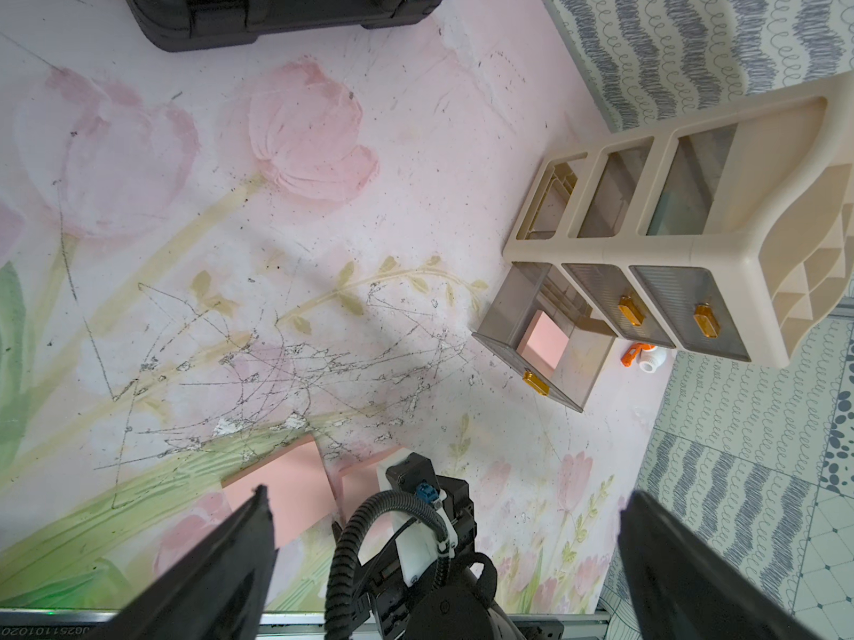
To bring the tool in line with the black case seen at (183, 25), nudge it left.
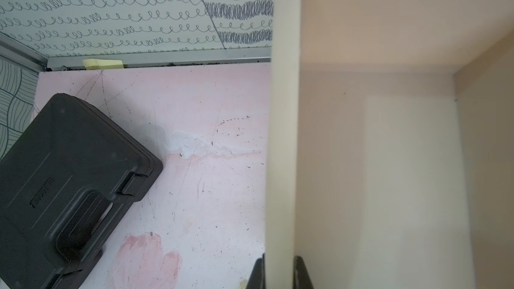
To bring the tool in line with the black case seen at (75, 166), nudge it left.
